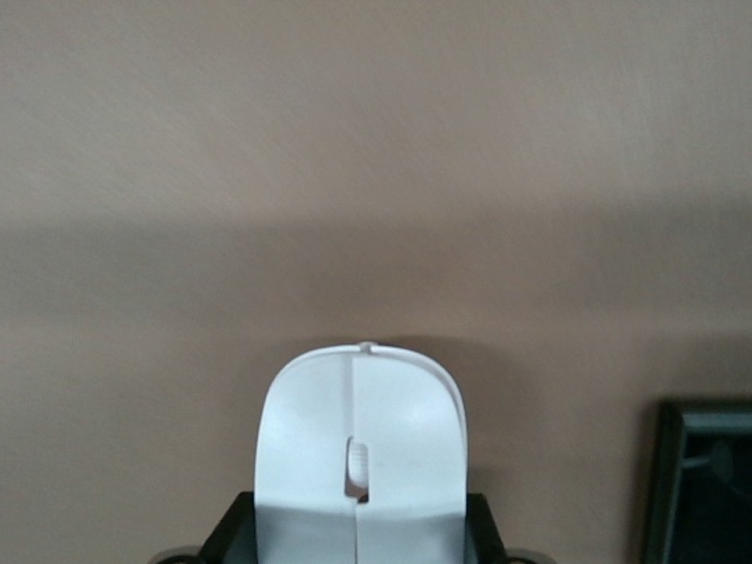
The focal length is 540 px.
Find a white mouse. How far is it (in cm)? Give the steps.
Location: (360, 454)
Endpoints: (255, 502), (465, 502)
Apparent size = 465 − 255 = 210 px
Actual size ≈ 5.5 cm
Depth = focal length × actual size / apparent size = 540 × 5.5 / 210 = 14.1 cm
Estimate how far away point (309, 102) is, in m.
0.145
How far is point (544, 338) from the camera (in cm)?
15.6
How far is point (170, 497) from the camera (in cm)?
17.9
